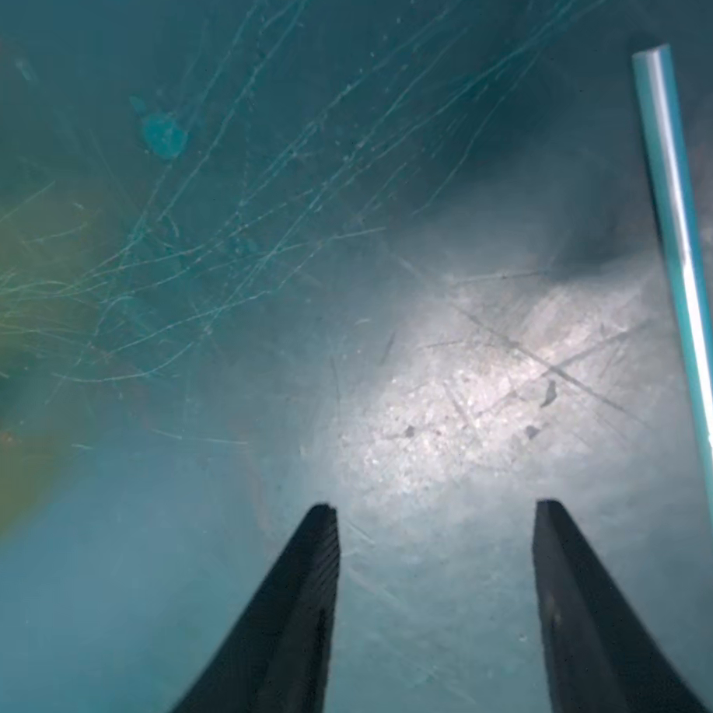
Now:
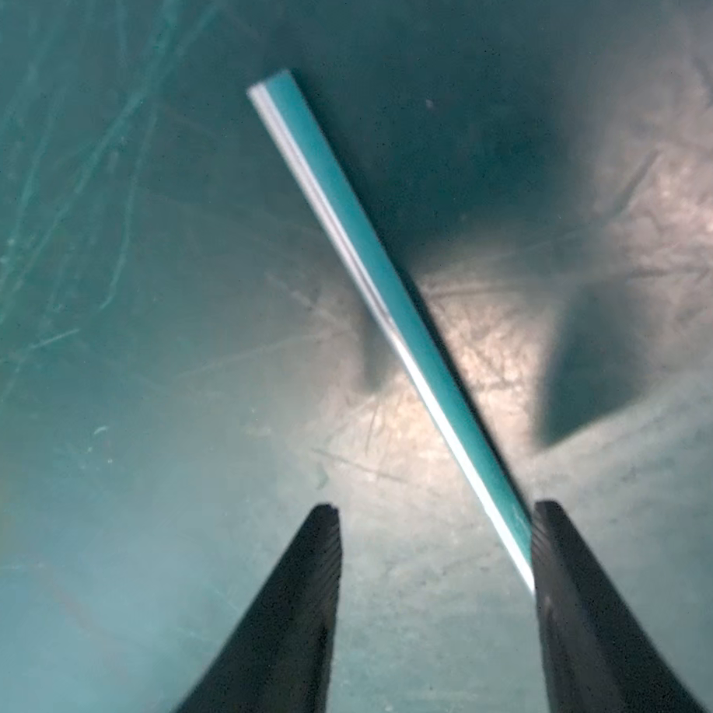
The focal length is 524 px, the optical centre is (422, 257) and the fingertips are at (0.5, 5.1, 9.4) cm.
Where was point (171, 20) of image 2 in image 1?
out of view
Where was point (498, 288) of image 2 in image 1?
out of view
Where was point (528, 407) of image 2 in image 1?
out of view
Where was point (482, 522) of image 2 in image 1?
[682, 460]
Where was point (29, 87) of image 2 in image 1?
[437, 23]
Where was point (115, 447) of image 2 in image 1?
[368, 339]
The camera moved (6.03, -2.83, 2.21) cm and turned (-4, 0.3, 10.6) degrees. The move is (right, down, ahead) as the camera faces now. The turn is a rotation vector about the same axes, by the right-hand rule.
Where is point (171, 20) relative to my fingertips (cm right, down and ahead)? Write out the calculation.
Same point in image 1: out of view, so can't triangulate
Estimated depth ≈ 8.2 cm
Right of the camera ≈ -3.9 cm
Down from the camera ≈ -3.4 cm
Offset = (right, down, depth) - fingertips = (-3.9, -3.4, 8.2) - (0.5, 5.1, 9.4) = (-4.4, -8.5, -1.2) cm
If I closed now, would that point be between the fingertips? no
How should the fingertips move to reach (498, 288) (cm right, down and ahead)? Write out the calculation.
Same point in image 1: out of view, so can't triangulate
Estimated depth ≈ 9.2 cm
Right of the camera = (x - centre x) · depth / focal length = (498 - 422) · 9.2 / 524 = 1.3 cm
Down from the camera = (y - centre y) · depth / focal length = (288 - 257) · 9.2 / 524 = 0.5 cm
Offset = (right, down, depth) - fingertips = (1.3, 0.5, 9.2) - (0.5, 5.1, 9.4) = (0.8, -4.6, -0.2) cm
If I closed now, would that point be between the fingertips? no
